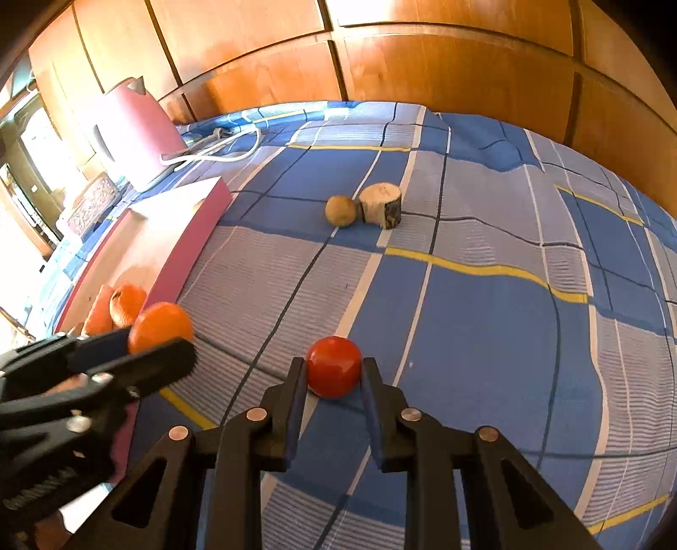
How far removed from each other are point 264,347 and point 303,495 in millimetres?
89

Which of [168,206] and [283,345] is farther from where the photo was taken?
[168,206]

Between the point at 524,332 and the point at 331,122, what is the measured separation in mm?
353

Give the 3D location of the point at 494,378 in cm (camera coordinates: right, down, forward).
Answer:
(8.5, 4.4, 11.4)

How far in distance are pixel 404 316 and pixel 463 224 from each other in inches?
3.75

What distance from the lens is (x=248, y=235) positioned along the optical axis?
21.8 cm

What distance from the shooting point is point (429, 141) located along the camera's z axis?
247 mm

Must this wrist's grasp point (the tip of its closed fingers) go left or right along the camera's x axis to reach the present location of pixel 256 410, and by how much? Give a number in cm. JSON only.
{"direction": "left", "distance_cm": 2.6}

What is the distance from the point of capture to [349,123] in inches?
11.69

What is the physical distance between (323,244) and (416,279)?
75 millimetres

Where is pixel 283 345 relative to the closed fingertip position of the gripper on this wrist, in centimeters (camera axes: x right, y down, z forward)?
(-3.1, -0.7, 2.1)

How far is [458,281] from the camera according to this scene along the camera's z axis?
0.505 ft

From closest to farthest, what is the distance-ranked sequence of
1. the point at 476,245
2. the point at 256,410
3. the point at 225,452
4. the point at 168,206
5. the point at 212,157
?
the point at 225,452 < the point at 256,410 < the point at 476,245 < the point at 168,206 < the point at 212,157

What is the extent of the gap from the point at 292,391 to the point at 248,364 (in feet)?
0.21

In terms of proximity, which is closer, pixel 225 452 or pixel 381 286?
pixel 225 452

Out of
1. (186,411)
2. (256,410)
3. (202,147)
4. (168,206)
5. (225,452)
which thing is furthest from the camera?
(202,147)

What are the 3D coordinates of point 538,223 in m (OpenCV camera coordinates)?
(0.174, -0.061, 0.164)

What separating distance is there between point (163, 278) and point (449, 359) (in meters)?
0.20

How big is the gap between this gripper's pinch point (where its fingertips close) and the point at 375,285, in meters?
0.06

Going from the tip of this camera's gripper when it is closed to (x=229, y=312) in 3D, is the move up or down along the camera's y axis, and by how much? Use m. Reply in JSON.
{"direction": "up", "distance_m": 0.025}

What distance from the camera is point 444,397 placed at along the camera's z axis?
0.12 m

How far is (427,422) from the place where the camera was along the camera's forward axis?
7.2 cm

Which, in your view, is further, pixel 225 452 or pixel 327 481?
pixel 327 481

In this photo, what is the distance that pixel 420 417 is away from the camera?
7.4 centimetres

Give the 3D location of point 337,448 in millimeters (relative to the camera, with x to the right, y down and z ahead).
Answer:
(2, 75, 112)

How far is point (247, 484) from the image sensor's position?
4.9 cm

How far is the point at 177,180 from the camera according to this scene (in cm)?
35.1
